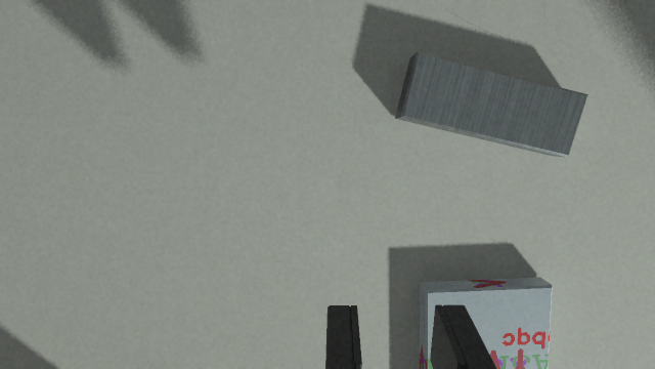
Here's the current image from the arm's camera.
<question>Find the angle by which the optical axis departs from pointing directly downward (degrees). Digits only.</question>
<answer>8</answer>
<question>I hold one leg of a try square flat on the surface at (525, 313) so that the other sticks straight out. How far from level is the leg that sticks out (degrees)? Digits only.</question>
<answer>90</answer>
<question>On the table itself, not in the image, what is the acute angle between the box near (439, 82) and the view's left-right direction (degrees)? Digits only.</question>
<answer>13</answer>
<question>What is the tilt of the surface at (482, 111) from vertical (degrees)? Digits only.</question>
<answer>90</answer>
